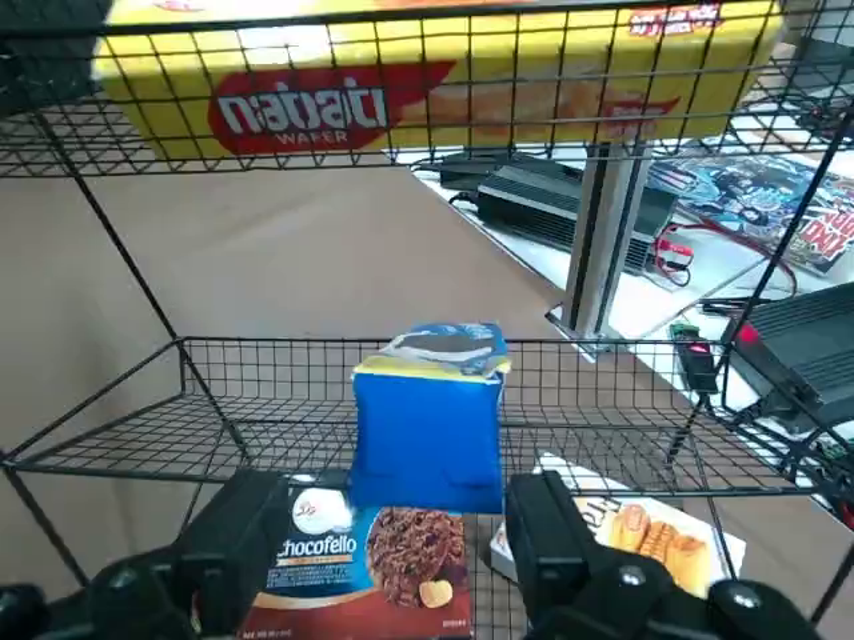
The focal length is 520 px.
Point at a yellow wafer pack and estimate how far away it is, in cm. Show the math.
Position in the image: (577, 74)
Edges: (98, 79), (753, 79)
Size in pixels = 753 − 98 = 655 px
Actual size ≈ 19.1 cm
Distance = focal length × actual size / size in pixels = 520 × 19.1 / 655 = 15.2 cm
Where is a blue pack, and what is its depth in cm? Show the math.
Position in the image: (429, 392)
Edges: (358, 411), (498, 419)
Size in pixels = √((498 − 358)² + (419 − 411)²) = 140 px
Actual size ≈ 5.2 cm
Distance = focal length × actual size / size in pixels = 520 × 5.2 / 140 = 19.3 cm
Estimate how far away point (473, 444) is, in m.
0.187
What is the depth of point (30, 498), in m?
0.259
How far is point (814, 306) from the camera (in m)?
0.534
